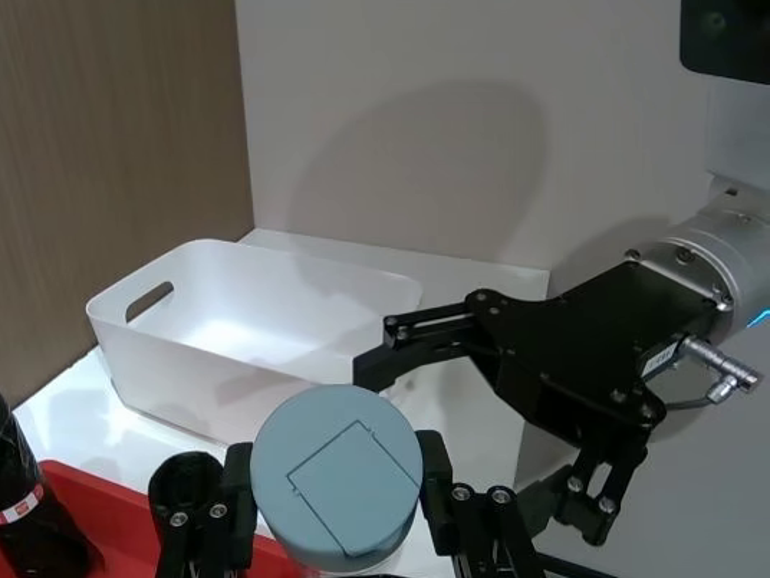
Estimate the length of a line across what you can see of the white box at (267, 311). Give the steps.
True size: about 27.4 cm
Edge pixels: (121, 398), (347, 264)
Size in pixels = sqrt((347 - 121)^2 + (398 - 264)^2) = 263 px
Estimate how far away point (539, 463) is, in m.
0.97
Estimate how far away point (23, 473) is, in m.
0.36
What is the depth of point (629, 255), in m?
0.28
